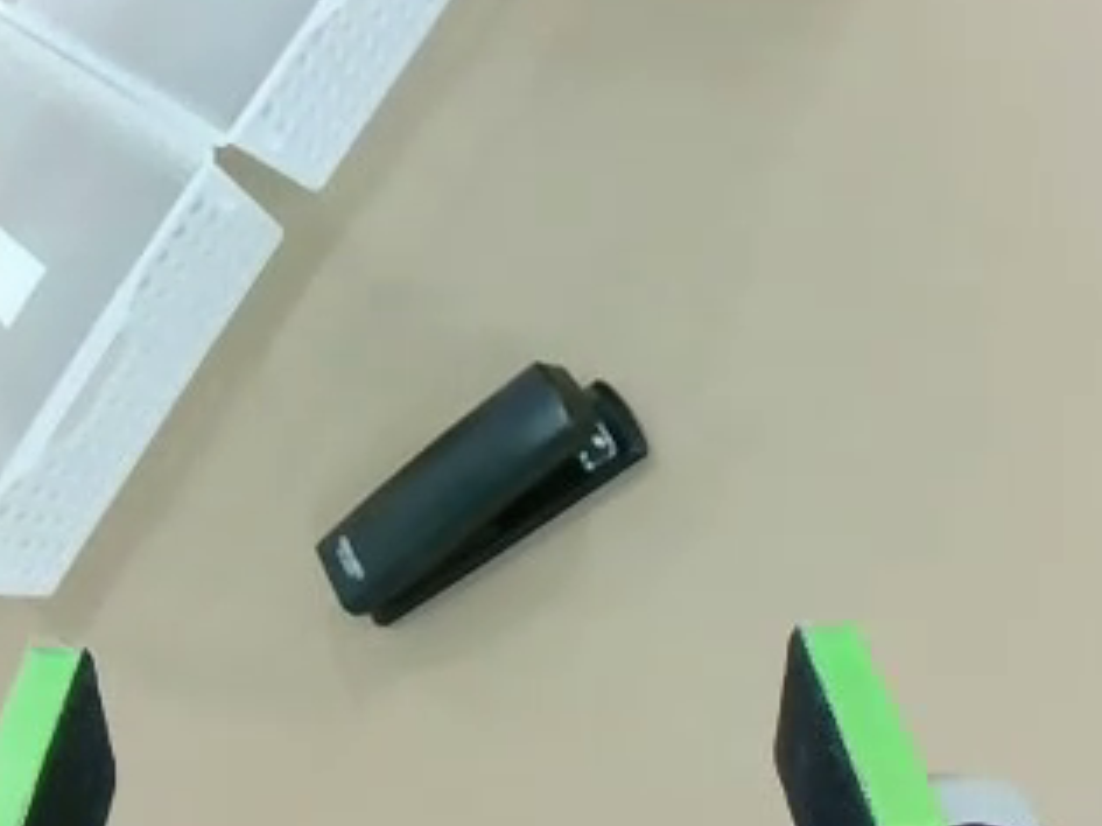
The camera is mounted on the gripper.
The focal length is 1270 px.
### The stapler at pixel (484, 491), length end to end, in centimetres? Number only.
11.9

